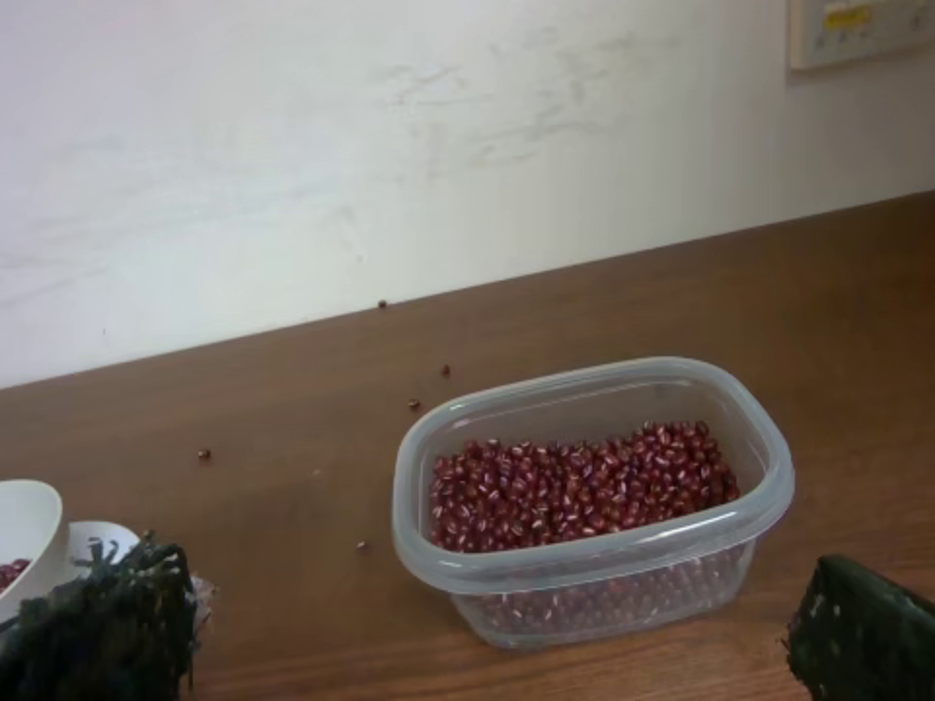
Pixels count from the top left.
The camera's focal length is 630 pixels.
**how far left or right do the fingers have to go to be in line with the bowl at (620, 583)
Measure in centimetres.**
right by 4.4

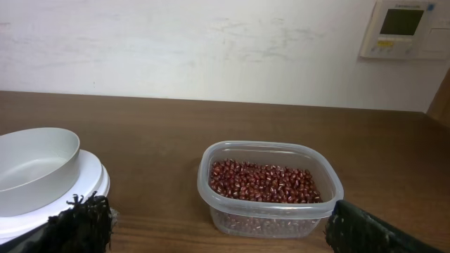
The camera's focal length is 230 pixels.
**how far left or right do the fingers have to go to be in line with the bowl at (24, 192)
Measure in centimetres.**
left by 19.4

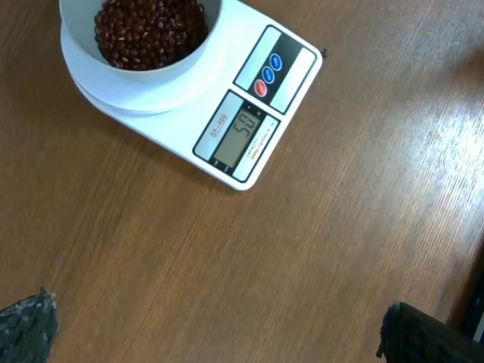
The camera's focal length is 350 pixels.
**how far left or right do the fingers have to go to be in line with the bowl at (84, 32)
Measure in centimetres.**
left by 11.1

